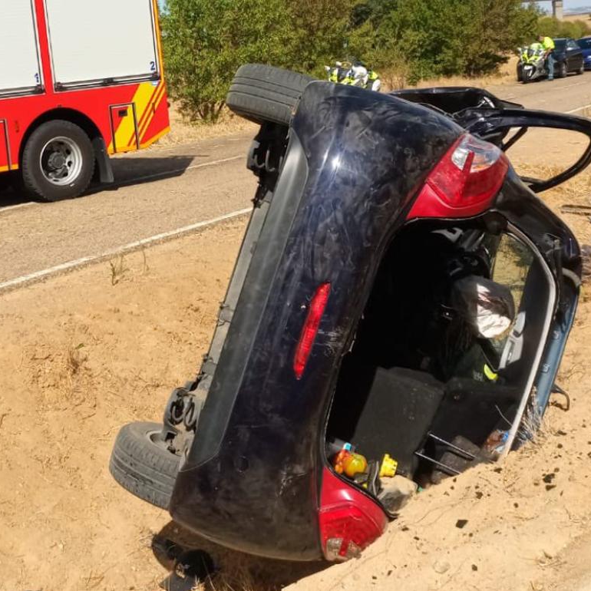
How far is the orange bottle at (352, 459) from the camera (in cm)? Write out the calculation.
Opposite edges: (338, 450), (365, 474)
Real span ~ 14.8 cm
Apparent span = sqrt((365 - 338)**2 + (474 - 450)**2) = 36 px
Focal length ~ 960 px
Depth = focal length * real span / apparent span = 960 * 14.8 / 36 = 394.7 cm
